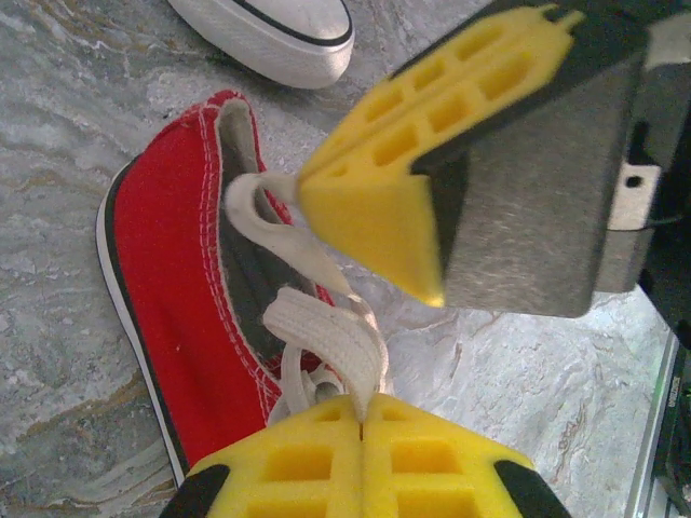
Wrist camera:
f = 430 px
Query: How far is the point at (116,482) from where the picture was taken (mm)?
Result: Maybe 146 millimetres.
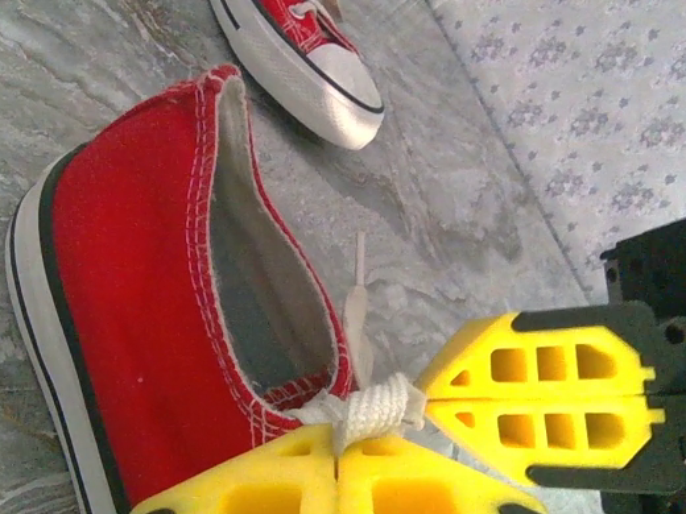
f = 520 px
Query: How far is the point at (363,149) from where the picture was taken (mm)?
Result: Maybe 358 millimetres.
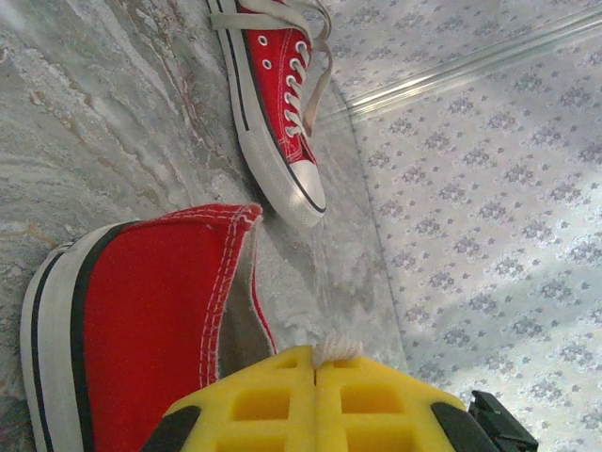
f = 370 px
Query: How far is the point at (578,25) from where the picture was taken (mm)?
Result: Maybe 688 millimetres.
